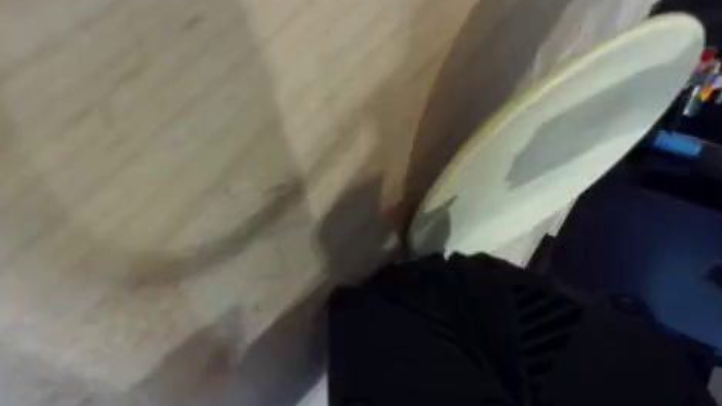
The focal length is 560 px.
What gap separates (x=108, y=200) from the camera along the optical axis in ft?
0.244

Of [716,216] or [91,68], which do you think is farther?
[716,216]

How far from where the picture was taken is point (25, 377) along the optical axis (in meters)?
0.073

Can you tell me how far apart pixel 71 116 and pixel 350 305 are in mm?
92

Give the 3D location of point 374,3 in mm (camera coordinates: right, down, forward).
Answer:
(3, -40, 116)

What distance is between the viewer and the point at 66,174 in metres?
0.067

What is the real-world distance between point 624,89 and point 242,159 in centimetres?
13.9

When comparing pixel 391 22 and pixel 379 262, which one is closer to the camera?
pixel 391 22

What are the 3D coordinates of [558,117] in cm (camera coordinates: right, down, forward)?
(5.9, -2.6, 17.6)

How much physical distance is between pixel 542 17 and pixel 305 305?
157 millimetres

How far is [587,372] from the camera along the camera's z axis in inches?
5.48

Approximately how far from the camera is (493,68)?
0.660 ft

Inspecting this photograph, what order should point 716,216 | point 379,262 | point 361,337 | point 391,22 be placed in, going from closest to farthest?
point 391,22 < point 361,337 < point 379,262 < point 716,216

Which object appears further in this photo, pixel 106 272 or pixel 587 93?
pixel 587 93

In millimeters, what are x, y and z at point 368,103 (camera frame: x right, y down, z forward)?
(2, -23, 130)

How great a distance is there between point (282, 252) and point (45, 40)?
0.071 metres

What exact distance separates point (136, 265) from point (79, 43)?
0.115 feet

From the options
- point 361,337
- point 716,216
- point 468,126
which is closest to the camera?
point 361,337

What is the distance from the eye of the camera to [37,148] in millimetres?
63

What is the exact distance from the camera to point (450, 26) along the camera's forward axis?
153mm

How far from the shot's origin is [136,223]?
0.080 metres

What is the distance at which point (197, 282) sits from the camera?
9.9 centimetres
